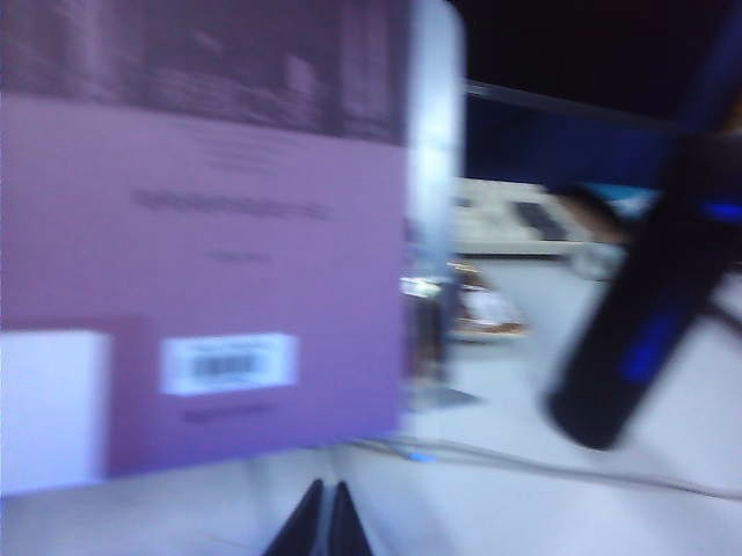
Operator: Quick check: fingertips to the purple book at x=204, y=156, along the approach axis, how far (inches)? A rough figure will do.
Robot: The purple book at x=204, y=156 lies ahead of the gripper tips, along the gripper axis, by 4 inches.
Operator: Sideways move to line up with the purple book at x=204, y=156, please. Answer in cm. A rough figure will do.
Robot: Measured left/right from the fingertips, the purple book at x=204, y=156 sits 5 centimetres left.
